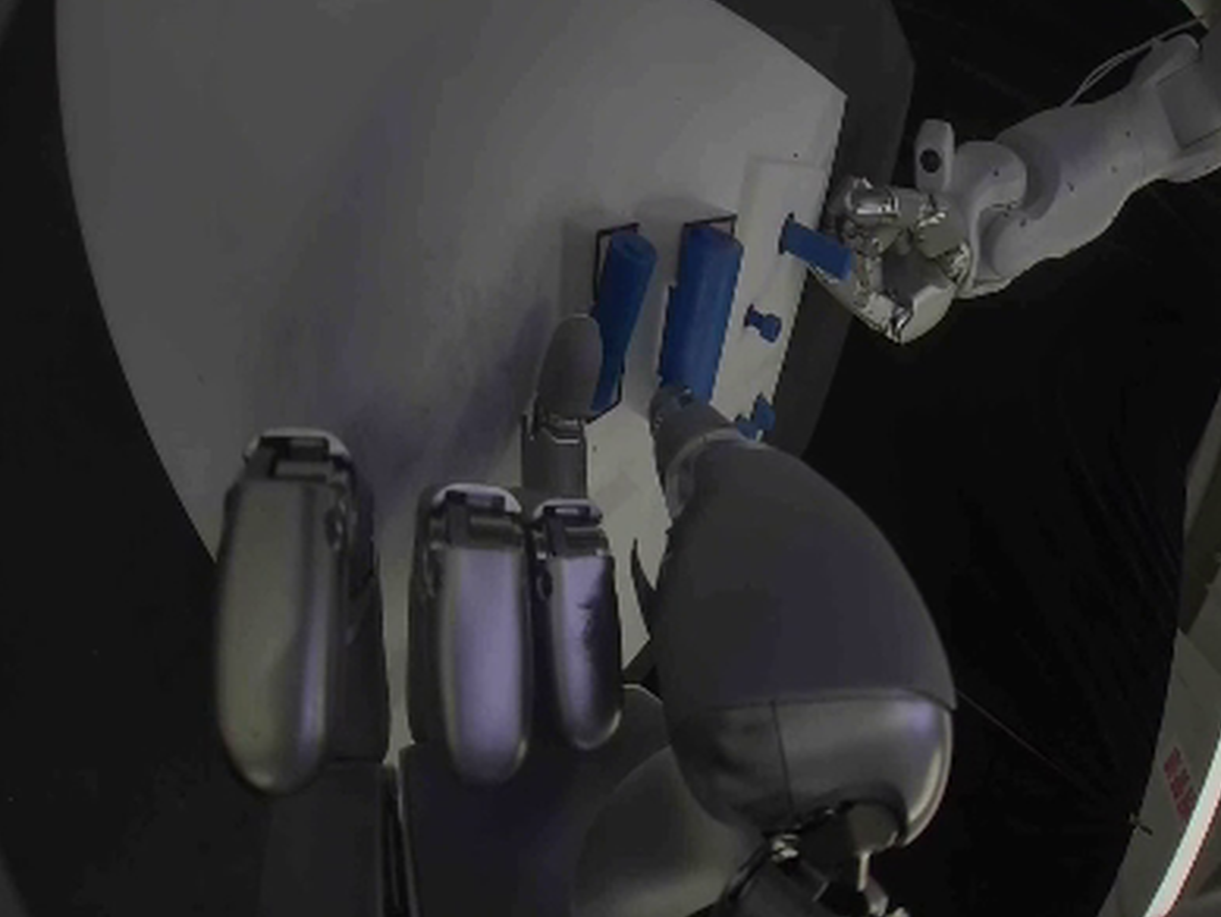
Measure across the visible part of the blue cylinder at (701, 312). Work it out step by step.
Physical size: about 2.3 cm
Edge pixels: (668, 306), (730, 319)
Size in the image = sqrt((730 - 668)^2 + (319 - 306)^2) = 63 px
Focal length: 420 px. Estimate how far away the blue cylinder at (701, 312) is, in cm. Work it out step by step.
Distance = focal length * physical size / size in the image = 420 * 2.3 / 63 = 15.3 cm
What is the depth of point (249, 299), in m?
0.062
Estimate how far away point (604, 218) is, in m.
0.127
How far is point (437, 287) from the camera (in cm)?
9.5
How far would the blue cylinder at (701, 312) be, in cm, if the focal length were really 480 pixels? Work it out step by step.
Distance = focal length * physical size / size in the image = 480 * 2.3 / 63 = 17.5 cm
